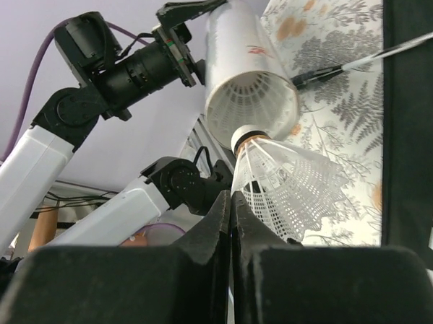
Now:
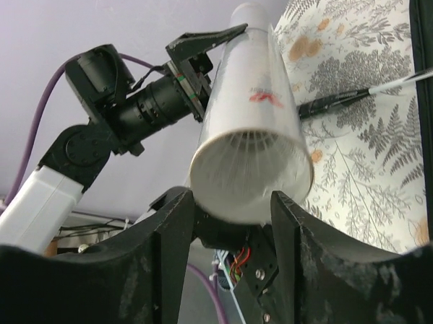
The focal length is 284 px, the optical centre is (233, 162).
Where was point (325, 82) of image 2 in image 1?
[307, 60]
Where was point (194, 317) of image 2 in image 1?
hidden
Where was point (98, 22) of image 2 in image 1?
out of view
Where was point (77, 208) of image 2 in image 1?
[73, 180]
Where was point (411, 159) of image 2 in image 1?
[374, 129]
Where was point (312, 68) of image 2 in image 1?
[296, 47]
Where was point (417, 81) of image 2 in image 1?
[384, 58]
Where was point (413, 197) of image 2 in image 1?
[373, 163]
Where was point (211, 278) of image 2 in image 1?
hidden
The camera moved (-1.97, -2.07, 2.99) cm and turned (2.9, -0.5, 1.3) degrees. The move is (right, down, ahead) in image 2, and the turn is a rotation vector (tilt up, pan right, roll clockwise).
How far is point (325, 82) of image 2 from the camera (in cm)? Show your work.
Same point in image 1: (307, 60)
Lens distortion: small
Corrected for the turn = (307, 60) rotated by (-2.9, 0.5, -1.3) degrees = (306, 74)
Parallax in x = 306 - 325 = -19 px
Pixels from centre = 306 - 233 = 73 px
Depth = (focal length * move right - pixels from centre * move ahead) / parallax = (284 * (-1.97) - 73 * 2.99) / (-19) = (-559.48 - 218.27) / (-19) = -777.75 / (-19) = 40.9 cm
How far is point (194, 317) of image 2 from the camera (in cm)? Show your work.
Same point in image 1: hidden, so can't triangulate
Depth by eye ≈ 52.4 cm
